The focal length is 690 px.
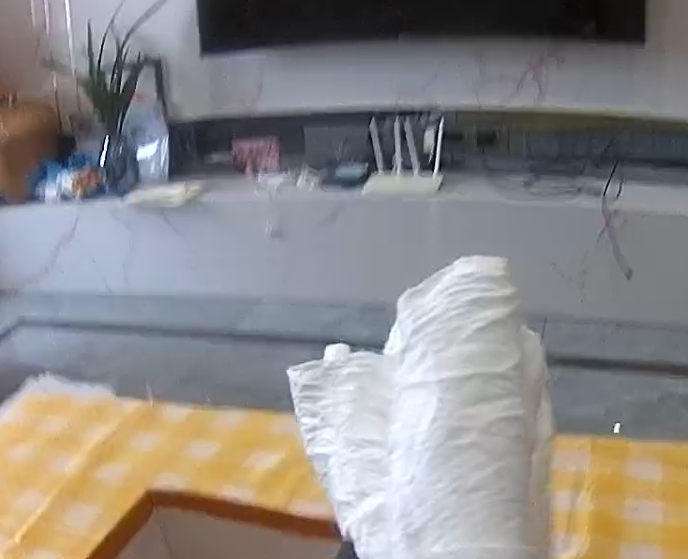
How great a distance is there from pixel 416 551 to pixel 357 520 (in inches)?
0.66

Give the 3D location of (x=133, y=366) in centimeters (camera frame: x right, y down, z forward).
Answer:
(-49.0, 19.0, 157.4)

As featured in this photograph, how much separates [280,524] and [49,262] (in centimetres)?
192.8

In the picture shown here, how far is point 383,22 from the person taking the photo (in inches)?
63.33

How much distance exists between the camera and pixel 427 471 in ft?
0.287

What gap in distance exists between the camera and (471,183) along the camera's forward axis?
165.4 centimetres

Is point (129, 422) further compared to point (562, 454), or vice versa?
point (129, 422)

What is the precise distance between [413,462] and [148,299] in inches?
75.78

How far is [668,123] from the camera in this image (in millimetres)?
1561

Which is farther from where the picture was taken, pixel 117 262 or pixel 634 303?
pixel 117 262

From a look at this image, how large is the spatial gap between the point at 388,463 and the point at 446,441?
0.015 meters

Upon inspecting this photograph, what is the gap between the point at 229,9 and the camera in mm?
1719

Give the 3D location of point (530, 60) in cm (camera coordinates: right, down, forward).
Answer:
(43.5, -54.4, 161.8)

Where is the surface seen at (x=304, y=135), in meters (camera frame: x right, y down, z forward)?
(-0.112, -0.392, 1.885)

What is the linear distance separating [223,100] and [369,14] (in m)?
0.517

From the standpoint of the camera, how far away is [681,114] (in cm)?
153.8

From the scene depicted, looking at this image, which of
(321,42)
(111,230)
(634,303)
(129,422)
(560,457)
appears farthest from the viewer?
(111,230)

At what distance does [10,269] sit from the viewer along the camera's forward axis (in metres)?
2.106

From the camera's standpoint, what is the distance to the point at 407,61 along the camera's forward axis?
67.66 inches

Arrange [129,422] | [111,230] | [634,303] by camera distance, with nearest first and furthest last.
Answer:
1. [129,422]
2. [634,303]
3. [111,230]

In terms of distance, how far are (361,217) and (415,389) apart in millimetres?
1567

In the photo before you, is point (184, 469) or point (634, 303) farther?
point (634, 303)

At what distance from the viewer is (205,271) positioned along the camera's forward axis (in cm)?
185.7
